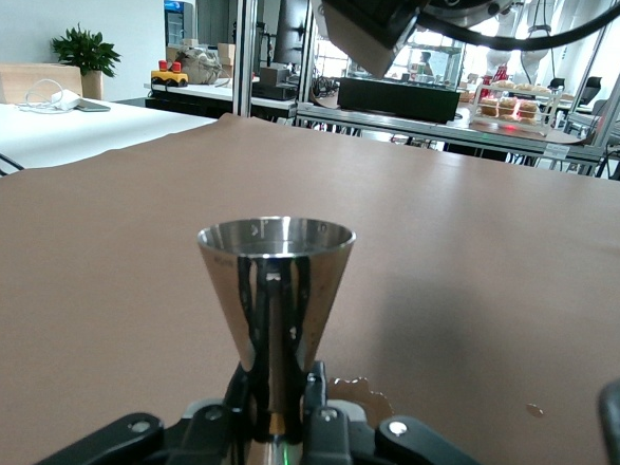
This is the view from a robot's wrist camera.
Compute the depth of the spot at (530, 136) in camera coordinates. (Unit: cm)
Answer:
163.5 cm
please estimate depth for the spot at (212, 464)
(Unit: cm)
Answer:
8.8 cm
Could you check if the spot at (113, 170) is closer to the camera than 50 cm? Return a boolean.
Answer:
False
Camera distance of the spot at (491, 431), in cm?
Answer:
25.0 cm
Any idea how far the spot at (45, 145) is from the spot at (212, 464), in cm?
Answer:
82.6 cm
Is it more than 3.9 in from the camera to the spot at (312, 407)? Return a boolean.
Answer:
True
